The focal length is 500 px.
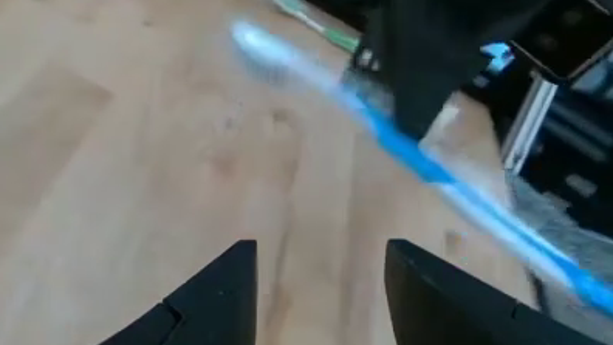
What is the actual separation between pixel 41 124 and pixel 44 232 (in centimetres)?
7.3

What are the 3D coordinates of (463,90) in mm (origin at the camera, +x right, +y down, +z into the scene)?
(189, -99, 618)

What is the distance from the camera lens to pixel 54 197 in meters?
0.26

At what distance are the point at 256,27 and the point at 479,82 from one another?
30.2cm

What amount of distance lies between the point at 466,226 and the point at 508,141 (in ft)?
0.56

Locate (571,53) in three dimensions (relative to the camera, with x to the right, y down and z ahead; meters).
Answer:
(0.129, -0.058, 0.252)

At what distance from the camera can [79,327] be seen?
0.743 ft

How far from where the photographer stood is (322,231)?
13.73 inches

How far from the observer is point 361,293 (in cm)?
33.1

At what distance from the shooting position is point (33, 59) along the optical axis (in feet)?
1.01

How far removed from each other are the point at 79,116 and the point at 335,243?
0.610 ft

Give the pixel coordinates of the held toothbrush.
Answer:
(454, 187)

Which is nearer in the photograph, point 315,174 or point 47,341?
point 47,341

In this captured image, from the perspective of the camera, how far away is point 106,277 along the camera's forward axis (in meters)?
0.25

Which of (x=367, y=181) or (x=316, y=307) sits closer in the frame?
(x=316, y=307)

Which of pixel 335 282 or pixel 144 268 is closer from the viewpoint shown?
pixel 144 268

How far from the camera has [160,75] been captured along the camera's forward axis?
0.36m

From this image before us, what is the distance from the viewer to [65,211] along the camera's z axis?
258 millimetres
